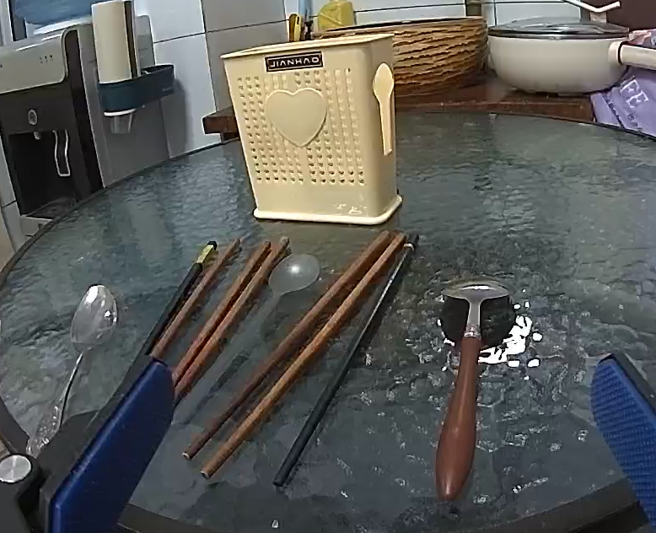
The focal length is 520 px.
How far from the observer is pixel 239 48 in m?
1.18

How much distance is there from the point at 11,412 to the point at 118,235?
272 mm

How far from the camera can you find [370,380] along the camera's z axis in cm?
26.7

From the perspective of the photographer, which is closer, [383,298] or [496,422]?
[496,422]

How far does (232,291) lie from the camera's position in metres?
0.36

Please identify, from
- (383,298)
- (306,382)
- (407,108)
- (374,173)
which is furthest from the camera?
(407,108)

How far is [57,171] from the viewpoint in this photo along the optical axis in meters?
1.06

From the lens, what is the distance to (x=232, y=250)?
428mm

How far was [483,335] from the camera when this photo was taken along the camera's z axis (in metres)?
0.28

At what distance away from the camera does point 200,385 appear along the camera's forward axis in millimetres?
280

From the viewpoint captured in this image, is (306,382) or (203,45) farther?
(203,45)

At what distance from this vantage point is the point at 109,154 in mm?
1042

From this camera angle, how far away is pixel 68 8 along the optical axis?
93.9 cm

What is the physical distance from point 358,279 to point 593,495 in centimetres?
22.2

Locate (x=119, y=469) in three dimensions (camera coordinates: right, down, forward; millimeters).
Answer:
(-40, 39, 87)

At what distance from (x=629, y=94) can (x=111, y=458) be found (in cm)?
93.9

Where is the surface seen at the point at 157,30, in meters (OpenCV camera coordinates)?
(-0.418, -0.543, 1.093)

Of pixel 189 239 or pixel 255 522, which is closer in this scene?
pixel 255 522

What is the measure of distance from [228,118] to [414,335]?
0.87m

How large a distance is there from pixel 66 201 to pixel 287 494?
3.616 feet

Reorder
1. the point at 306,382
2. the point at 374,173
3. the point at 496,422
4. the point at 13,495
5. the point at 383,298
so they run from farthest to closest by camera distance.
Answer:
the point at 374,173 → the point at 383,298 → the point at 306,382 → the point at 496,422 → the point at 13,495

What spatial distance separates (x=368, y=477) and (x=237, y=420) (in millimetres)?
76

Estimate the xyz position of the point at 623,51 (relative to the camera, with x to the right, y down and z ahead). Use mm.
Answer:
(508, -363, 735)
